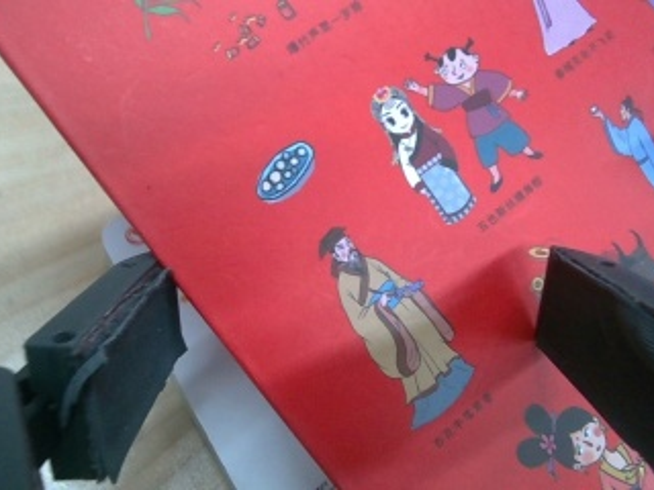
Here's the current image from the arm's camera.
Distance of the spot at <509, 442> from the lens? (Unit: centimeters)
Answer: 9.6 cm.
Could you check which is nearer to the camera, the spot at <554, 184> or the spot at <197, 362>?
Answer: The spot at <554, 184>.
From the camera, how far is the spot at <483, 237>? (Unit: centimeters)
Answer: 9.8 cm.
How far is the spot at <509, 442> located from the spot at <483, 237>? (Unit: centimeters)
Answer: 4.4 cm.
